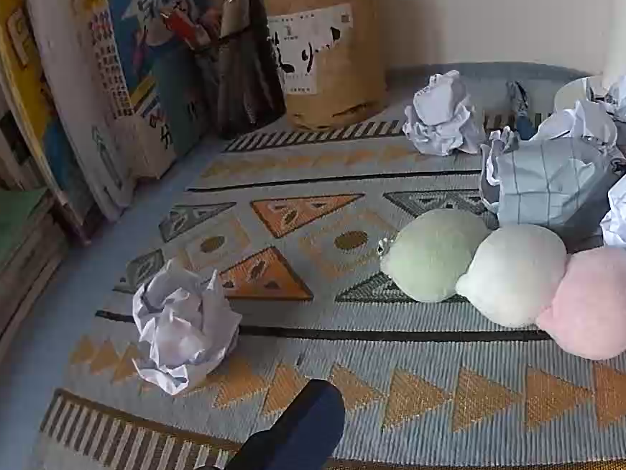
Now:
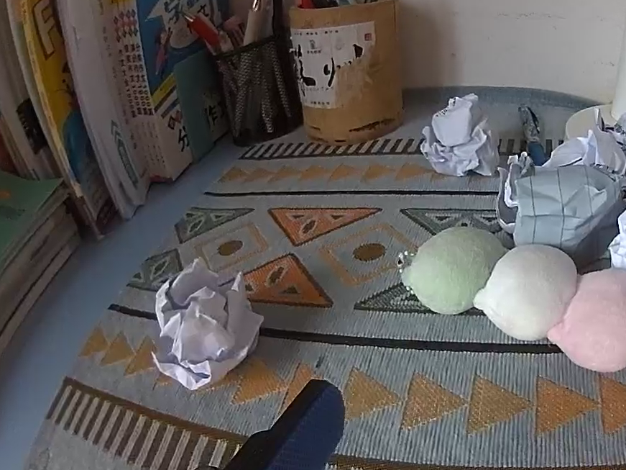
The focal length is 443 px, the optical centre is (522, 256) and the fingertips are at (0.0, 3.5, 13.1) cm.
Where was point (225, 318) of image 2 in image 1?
[201, 320]
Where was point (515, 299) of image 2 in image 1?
[500, 284]
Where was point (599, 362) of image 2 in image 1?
[592, 349]
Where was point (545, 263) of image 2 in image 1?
[532, 243]
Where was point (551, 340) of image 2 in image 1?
[540, 327]
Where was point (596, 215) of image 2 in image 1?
[584, 190]
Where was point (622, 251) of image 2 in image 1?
[614, 228]
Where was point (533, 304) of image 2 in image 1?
[519, 289]
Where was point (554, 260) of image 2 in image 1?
[541, 240]
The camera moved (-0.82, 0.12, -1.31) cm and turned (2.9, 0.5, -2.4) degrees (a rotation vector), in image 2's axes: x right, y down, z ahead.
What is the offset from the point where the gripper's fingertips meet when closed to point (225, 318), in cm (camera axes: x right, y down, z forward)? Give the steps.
Match in image 1: (201, 320)
Lens distortion: too large to triangulate
Depth by eye ≈ 15.4 cm
Right of the camera ≈ -12.5 cm
Down from the camera ≈ 2.6 cm
From the fingertips = (right, down, depth) - fingertips = (-12.5, 2.6, 15.4) - (0.0, 3.5, 13.1) = (-12.5, -0.9, 2.3) cm
If I closed now, would that point be between the fingertips? no
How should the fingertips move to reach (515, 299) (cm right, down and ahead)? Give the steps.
Match in image 1: (500, 284)
Lens distortion: small
Corrected for the turn = (500, 284) rotated by (-2.9, -0.5, 2.4) degrees = (494, 306)
Parallax in x = 494 - 515 = -21 px
Pixels from centre = 494 - 522 = -28 px
Depth = (focal length × move right - pixels from centre × move ahead) / parallax = (443 × (-0.82) - (-28) × (-1.31)) / (-21) = (-363.26 - 36.68) / (-21) = -399.94 / (-21) = 19.0 cm
Right of the camera = (x - centre x) × depth / focal length = (515 - 522) × 19.0 / 443 = -0.3 cm
Down from the camera = (y - centre y) × depth / focal length = (299 - 256) × 19.0 / 443 = 1.8 cm
From the fingertips = (right, down, depth) - fingertips = (-0.3, 1.8, 19.0) - (0.0, 3.5, 13.1) = (-0.3, -1.7, 5.9) cm
If I closed now, would that point be between the fingertips? no
